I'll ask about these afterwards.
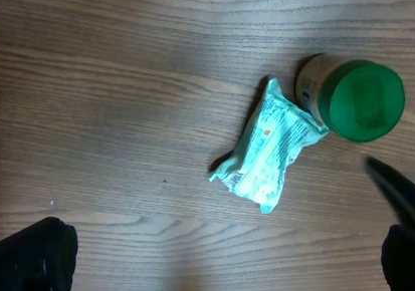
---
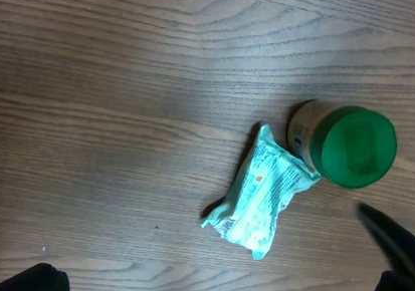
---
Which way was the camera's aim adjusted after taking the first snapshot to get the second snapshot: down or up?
up

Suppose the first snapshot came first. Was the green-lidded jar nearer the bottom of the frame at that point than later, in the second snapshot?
no

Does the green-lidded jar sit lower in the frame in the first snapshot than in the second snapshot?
no

